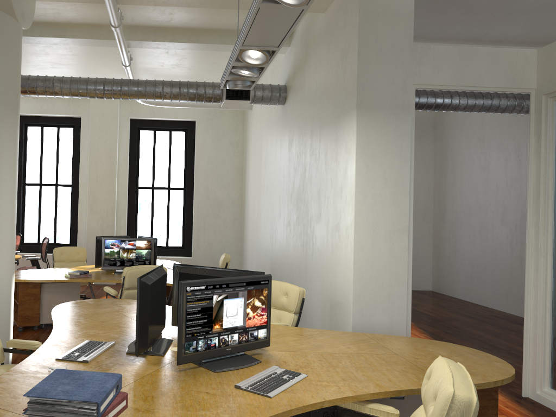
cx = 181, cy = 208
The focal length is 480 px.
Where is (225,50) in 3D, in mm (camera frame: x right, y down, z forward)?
(681, -2492, 7580)

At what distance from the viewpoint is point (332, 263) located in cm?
521

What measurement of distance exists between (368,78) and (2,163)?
3.73 meters

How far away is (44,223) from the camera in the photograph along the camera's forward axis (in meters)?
17.8

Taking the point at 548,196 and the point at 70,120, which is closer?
the point at 548,196

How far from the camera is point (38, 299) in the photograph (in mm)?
6728

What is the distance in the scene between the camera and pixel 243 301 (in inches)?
126

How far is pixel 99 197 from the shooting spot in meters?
11.2

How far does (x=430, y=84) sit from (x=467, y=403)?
11.8ft

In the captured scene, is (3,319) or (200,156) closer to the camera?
(3,319)

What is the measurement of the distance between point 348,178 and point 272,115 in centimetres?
385

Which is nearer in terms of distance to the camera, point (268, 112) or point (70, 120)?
point (268, 112)

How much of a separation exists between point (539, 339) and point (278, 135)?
4509mm

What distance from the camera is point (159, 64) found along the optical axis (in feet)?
29.1

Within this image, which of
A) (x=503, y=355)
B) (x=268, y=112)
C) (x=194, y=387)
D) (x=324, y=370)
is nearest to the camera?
(x=194, y=387)

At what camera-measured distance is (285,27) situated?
9.92 ft

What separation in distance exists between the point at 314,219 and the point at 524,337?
238 centimetres

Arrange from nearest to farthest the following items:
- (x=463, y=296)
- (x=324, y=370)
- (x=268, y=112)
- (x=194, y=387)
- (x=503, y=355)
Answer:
(x=194, y=387), (x=324, y=370), (x=503, y=355), (x=268, y=112), (x=463, y=296)

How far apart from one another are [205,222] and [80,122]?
3.86m

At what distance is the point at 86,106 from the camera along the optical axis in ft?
37.6

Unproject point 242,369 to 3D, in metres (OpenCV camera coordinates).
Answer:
(0.38, 1.00, 3.00)

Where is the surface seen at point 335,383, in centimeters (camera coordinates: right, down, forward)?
(90, 102, 281)

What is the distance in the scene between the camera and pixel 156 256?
770 centimetres
